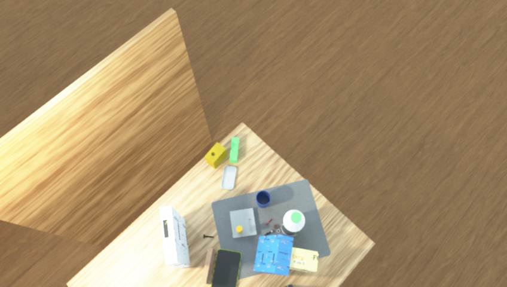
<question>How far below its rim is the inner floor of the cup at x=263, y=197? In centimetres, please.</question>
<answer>5.7 cm.</answer>
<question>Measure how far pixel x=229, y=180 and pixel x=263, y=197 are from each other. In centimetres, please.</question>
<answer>12.3 cm.</answer>
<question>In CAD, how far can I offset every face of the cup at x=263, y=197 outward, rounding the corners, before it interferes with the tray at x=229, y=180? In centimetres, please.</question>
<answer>8.4 cm.</answer>
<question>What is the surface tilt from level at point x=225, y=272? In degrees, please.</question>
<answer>0 deg.</answer>
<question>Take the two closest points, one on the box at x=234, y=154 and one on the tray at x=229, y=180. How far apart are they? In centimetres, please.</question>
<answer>1.4 cm.</answer>
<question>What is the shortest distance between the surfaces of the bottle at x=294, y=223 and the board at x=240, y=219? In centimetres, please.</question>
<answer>7.7 cm.</answer>
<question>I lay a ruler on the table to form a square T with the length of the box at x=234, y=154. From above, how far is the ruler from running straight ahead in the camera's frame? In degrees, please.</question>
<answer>85 deg.</answer>
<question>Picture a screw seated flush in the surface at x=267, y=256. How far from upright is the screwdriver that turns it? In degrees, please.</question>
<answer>65 deg.</answer>
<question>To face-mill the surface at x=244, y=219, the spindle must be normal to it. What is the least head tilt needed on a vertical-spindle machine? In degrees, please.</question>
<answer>0 deg.</answer>
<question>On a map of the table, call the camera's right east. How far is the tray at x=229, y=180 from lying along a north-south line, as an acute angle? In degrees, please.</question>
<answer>8 deg.</answer>
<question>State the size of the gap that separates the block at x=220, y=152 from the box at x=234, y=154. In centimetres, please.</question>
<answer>1.2 cm.</answer>
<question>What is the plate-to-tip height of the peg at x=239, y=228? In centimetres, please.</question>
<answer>6.4 cm.</answer>
